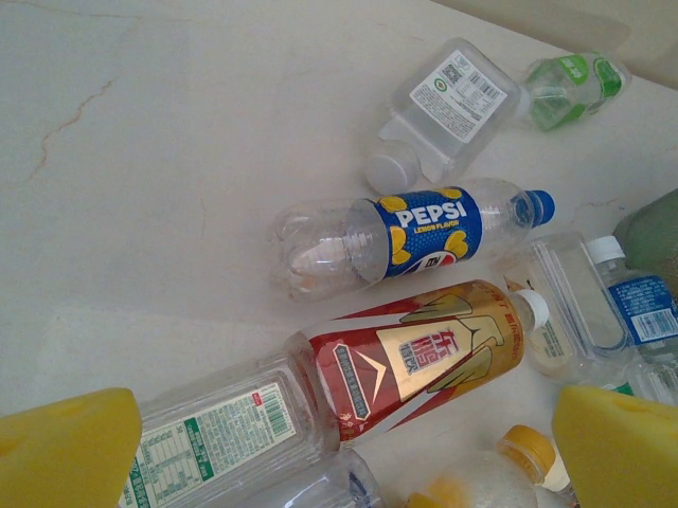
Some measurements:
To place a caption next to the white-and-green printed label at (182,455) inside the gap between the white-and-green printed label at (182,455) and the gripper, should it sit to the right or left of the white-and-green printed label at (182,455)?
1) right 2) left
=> 1
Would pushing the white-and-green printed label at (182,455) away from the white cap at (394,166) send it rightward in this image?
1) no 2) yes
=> 1
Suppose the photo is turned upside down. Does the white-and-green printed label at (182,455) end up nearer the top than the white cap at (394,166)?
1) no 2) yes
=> 2
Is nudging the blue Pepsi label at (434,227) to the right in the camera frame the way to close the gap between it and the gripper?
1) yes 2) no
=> 2
